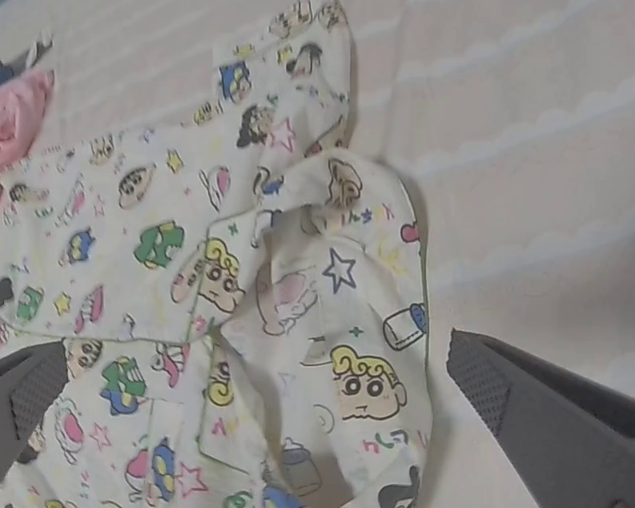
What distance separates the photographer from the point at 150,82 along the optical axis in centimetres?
44.7

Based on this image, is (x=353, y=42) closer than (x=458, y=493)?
No

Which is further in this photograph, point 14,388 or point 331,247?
point 331,247

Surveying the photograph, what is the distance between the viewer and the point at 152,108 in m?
0.427

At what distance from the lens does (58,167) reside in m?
0.447

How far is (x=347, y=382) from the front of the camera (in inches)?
9.40

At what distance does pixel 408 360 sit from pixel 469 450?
0.062 meters

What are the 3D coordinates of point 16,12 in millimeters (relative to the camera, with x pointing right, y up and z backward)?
(-873, 661, -858)

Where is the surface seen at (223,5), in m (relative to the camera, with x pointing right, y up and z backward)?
(-0.111, 0.305, -0.442)

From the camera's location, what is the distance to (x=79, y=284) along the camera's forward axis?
378mm

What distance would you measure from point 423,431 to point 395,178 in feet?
0.494

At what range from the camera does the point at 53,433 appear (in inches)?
13.20

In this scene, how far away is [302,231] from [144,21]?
47.2 centimetres

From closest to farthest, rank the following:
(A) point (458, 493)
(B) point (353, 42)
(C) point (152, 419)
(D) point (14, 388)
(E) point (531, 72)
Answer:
(D) point (14, 388) → (A) point (458, 493) → (E) point (531, 72) → (C) point (152, 419) → (B) point (353, 42)

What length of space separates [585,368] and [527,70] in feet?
0.642

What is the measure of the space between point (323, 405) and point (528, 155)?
0.651 ft

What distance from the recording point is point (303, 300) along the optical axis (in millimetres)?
277

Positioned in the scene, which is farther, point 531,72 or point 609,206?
point 531,72

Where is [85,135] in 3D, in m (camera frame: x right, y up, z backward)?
(-0.301, 0.144, -0.469)

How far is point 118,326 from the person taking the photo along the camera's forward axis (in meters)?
0.339

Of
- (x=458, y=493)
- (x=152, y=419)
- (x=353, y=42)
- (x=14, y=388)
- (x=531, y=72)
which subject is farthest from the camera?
(x=353, y=42)

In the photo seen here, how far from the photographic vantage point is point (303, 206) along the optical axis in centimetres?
27.6

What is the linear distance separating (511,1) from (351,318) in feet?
0.876
